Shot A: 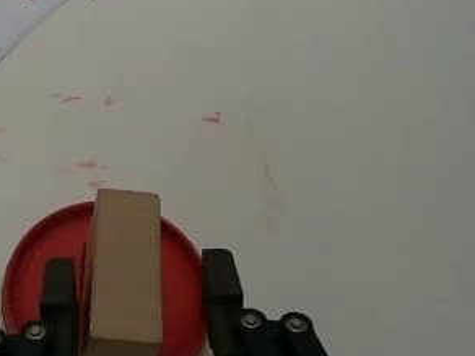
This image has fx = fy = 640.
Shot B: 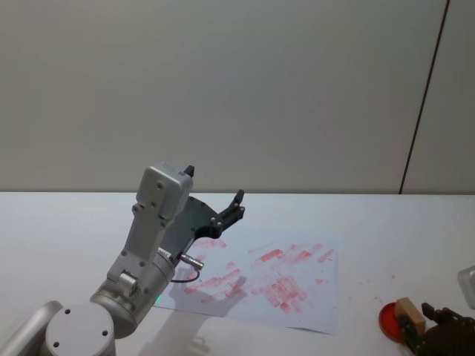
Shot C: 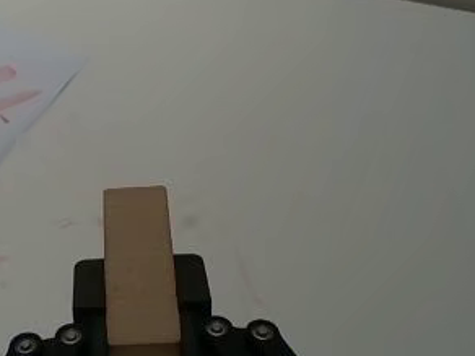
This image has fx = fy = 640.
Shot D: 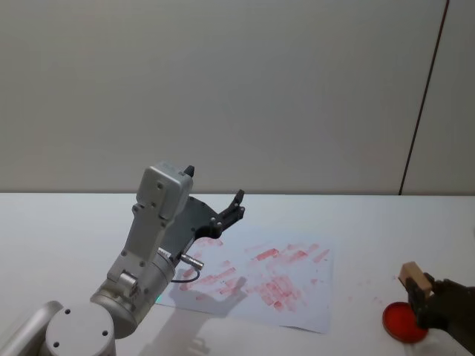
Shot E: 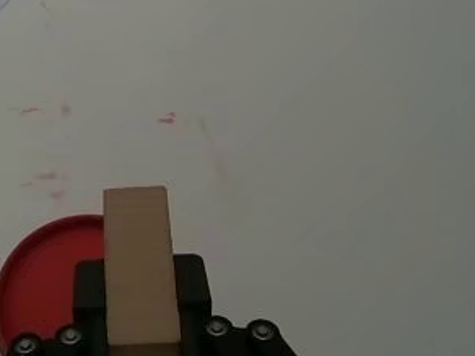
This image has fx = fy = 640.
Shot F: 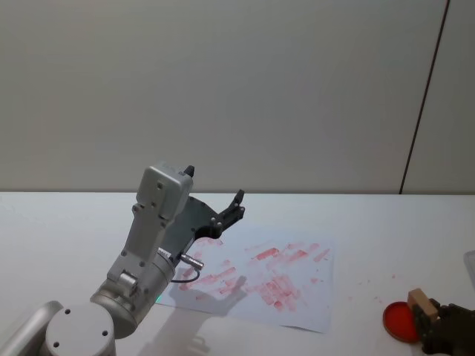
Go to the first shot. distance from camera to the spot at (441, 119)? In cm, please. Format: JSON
{"estimate_cm": 30.2}
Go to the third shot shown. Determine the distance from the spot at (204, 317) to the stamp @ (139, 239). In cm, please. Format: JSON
{"estimate_cm": 2.5}
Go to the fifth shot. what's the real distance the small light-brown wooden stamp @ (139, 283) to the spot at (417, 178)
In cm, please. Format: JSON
{"estimate_cm": 16.3}
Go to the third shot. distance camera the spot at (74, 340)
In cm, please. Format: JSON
{"estimate_cm": 14.6}
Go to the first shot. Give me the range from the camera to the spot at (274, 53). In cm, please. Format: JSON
{"estimate_cm": 30.1}
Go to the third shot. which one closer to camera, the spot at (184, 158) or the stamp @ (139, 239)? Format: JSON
{"estimate": "stamp @ (139, 239)"}
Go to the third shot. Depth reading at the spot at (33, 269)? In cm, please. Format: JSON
{"estimate_cm": 26.9}
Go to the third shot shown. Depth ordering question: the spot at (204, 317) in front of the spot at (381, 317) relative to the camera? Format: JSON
{"estimate": true}
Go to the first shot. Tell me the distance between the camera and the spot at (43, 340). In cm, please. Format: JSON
{"estimate_cm": 14.5}
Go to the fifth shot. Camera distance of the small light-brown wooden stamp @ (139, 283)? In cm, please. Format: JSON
{"estimate_cm": 16.0}
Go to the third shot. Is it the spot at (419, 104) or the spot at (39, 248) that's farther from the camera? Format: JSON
{"estimate": "spot at (419, 104)"}
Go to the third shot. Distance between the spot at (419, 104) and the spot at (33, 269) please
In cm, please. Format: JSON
{"estimate_cm": 23.2}
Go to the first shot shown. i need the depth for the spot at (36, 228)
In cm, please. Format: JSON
{"estimate_cm": 20.0}
